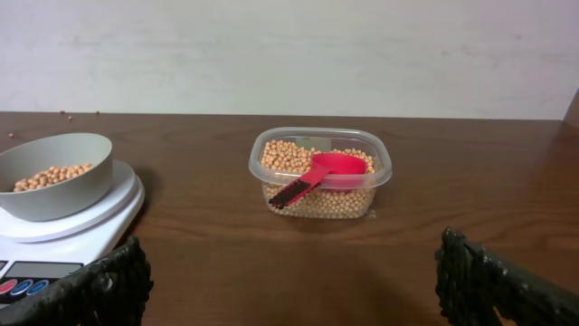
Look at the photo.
The scale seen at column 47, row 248 lies to the gripper's left.
The fingertips would come level with the scale after a forward move of 148 mm.
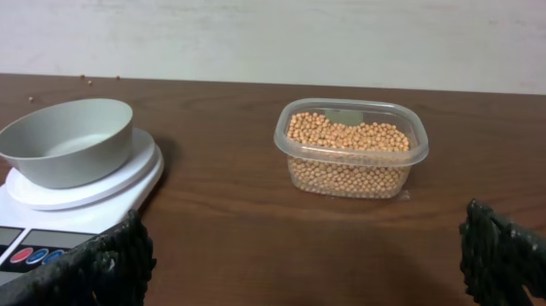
The scale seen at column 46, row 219 lies to the gripper's left.
The fingertips would come level with the scale after a forward move of 155 mm.
